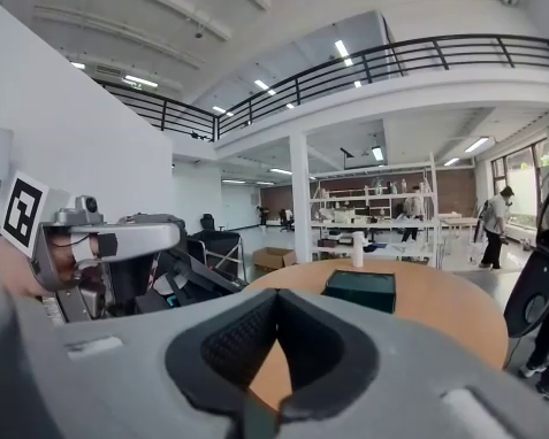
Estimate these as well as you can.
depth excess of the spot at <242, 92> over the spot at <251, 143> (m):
2.38
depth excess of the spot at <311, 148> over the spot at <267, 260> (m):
0.98
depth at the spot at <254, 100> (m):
3.86
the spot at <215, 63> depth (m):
3.86
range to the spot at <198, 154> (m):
3.77
